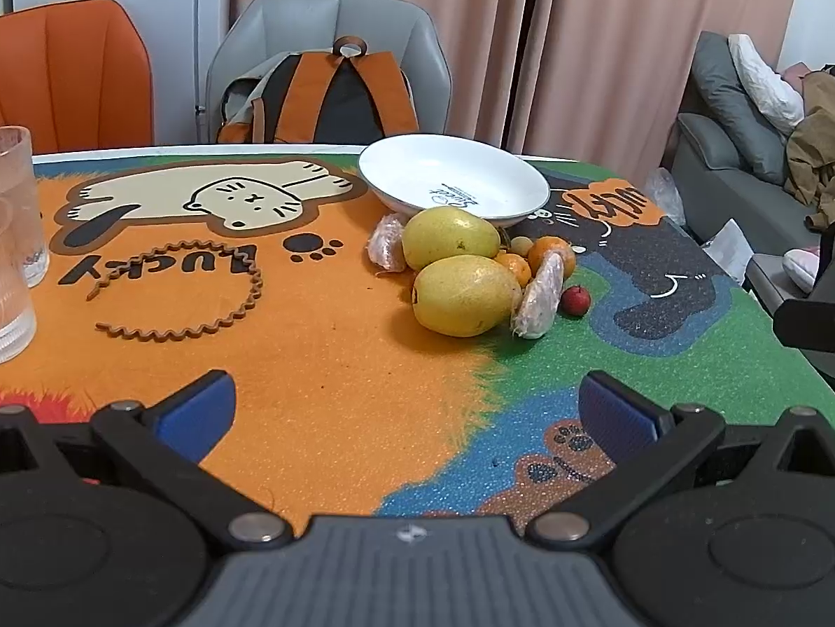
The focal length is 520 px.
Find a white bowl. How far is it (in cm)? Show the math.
Pixel: (413, 174)
Opposite edges: (359, 166), (549, 190)
Span in the image = √((549 − 359)² + (190 − 166)²) = 192 px
Physical span ≈ 20.8 cm
Depth = focal length × physical span ÷ span in the image = 520 × 20.8 ÷ 192 = 56.3 cm
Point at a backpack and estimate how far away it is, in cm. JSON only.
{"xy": [343, 94], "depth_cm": 90.2}
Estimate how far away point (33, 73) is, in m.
0.863
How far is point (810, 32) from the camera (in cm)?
194.2
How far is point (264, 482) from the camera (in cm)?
26.8
